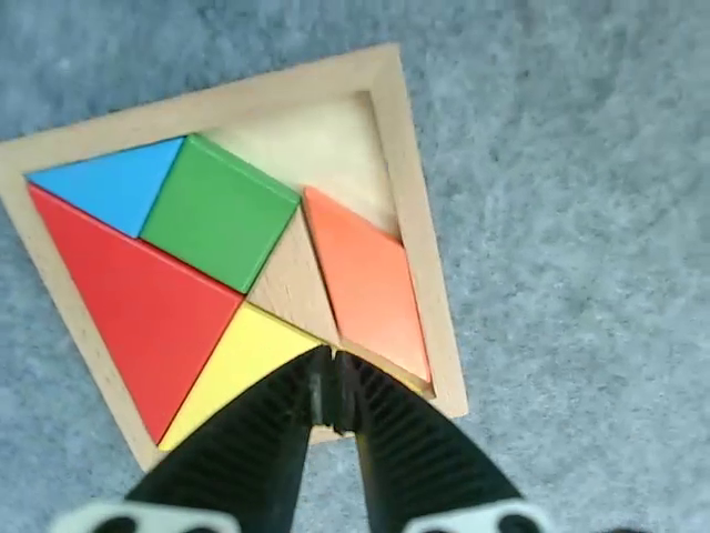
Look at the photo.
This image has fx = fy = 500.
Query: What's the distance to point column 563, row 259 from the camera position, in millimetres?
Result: The camera is 160 mm from point column 563, row 259.
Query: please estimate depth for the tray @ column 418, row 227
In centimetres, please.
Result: The camera is 14.9 cm from the tray @ column 418, row 227.
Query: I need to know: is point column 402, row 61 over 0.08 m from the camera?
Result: Yep
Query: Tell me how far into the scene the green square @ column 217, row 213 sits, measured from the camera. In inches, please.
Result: I'd say 5.7 in.
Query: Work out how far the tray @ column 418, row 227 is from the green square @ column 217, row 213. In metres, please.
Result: About 0.059 m apart.
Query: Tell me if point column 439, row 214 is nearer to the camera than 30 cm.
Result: Yep
